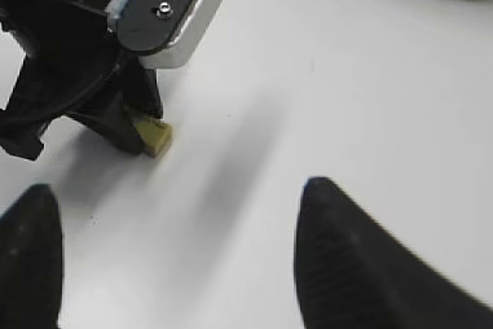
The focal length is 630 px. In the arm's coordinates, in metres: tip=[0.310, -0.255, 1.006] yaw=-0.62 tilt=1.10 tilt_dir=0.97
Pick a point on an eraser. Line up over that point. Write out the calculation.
Eraser: pixel (155, 137)
Going straight down, the gripper lands: below the image
Error right in the image: about -0.017 m
Error up in the image: about 0.166 m
Image right, in the arm's axes = (cos(yaw), sin(yaw)) = (cos(-0.62), sin(-0.62)) = (0.814, -0.581)
Image up, in the arm's axes = (-sin(yaw), cos(yaw)) = (0.581, 0.814)
Move = error right * image right + error up * image up = -0.017 * (0.814, -0.581) + 0.166 * (0.581, 0.814) = (0.083, 0.145) m
New position = tip + move = (0.310, -0.255) + (0.083, 0.145) = (0.393, -0.110) m
Length of the move = sqrt(0.083^2 + 0.145^2) = 0.167 m
Lined up to begin with (within 0.02 m)? 0.167 >= 0.02, so no
